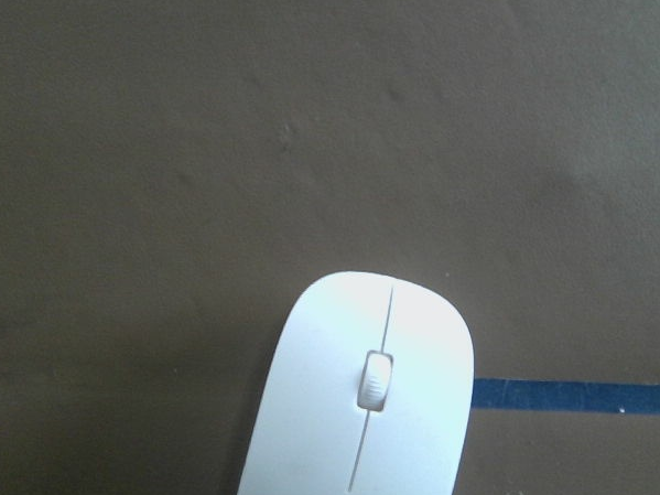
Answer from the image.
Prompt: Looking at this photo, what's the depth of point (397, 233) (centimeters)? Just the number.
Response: 15.6

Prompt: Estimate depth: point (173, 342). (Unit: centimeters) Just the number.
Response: 15.8

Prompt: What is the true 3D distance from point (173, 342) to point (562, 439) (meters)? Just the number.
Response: 0.126

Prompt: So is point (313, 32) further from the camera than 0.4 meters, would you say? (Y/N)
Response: N

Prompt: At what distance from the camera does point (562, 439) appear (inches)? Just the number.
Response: 6.4

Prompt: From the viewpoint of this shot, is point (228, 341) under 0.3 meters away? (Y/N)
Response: Y

